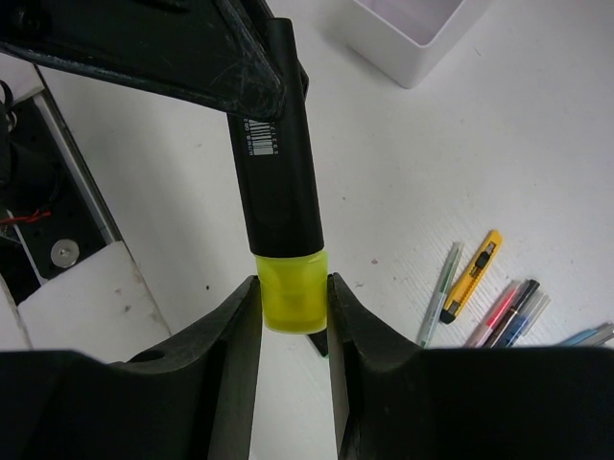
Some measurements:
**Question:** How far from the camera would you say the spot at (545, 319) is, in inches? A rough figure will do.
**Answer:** about 14 in

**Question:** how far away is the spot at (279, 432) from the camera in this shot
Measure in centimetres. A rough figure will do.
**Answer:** about 35 cm

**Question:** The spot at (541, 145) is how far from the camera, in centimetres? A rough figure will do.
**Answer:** about 38 cm

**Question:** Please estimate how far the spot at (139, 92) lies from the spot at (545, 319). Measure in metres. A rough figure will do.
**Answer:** about 0.48 m

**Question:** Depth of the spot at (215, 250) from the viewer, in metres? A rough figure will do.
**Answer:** about 0.38 m

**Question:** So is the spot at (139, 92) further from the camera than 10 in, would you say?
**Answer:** yes

